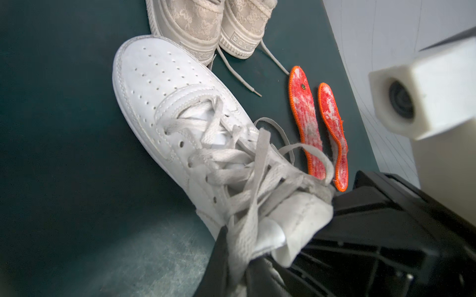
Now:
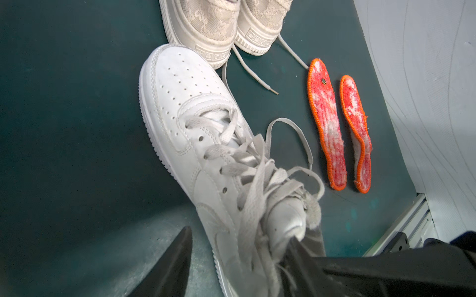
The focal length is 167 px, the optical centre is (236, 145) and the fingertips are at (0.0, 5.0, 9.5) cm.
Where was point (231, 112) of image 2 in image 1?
[215, 102]
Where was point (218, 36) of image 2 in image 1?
[202, 35]
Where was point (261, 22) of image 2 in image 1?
[244, 27]
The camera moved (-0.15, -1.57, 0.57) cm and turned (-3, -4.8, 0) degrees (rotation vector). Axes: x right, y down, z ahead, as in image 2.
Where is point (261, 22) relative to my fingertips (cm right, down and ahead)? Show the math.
In image 1: (244, 27)
Lens distortion: small, but non-square pixels can throw off triangulation
Depth ~ 20.9 cm
Right of the camera ~ 3.1 cm
Down from the camera ~ -14.4 cm
From the fingertips = (right, down, depth) - fingertips = (3.1, -14.4, 20.9) - (0.0, 5.0, 9.5) = (3.1, -19.4, 11.4) cm
Between the fingers? no
